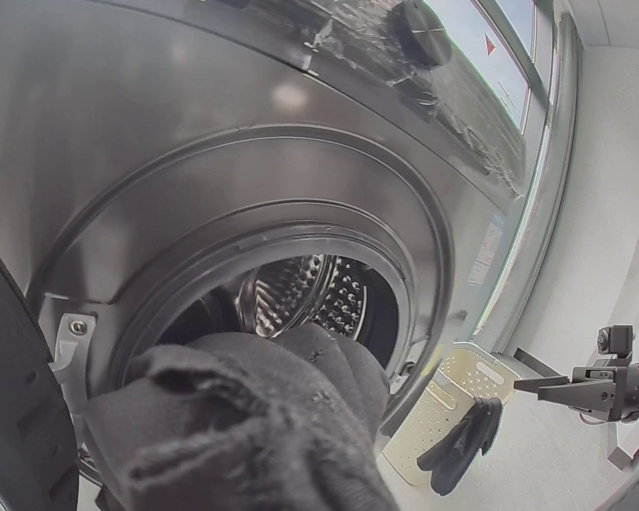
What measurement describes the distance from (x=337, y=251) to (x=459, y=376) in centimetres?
97.7

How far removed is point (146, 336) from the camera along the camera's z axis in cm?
15.5

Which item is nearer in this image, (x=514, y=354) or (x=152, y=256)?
(x=152, y=256)

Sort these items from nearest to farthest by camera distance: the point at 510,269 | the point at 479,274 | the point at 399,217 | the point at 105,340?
the point at 105,340 < the point at 399,217 < the point at 479,274 < the point at 510,269

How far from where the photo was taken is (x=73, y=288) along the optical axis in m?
0.122

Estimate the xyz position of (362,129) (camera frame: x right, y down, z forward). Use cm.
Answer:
(3.3, -8.9, 18.5)

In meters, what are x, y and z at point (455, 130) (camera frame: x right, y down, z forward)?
(0.130, -0.114, 0.230)

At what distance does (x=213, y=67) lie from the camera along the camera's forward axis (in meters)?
0.121

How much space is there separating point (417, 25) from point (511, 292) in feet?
7.112

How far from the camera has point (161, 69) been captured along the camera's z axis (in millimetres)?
107

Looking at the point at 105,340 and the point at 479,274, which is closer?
the point at 105,340

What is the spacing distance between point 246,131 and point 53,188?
4.46 inches

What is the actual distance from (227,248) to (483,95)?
312 mm

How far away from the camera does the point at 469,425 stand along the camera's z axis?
0.536 m

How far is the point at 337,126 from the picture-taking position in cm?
17.4

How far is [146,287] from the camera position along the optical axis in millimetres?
148

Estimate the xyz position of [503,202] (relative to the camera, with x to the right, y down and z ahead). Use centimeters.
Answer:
(25.9, -7.1, 34.4)

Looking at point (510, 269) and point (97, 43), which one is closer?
point (97, 43)

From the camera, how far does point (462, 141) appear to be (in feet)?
0.793

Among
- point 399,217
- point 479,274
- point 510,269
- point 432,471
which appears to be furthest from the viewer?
point 510,269

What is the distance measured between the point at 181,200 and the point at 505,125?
0.382 meters

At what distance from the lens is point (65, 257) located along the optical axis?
4.44 inches

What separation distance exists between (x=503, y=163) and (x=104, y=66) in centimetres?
39.5
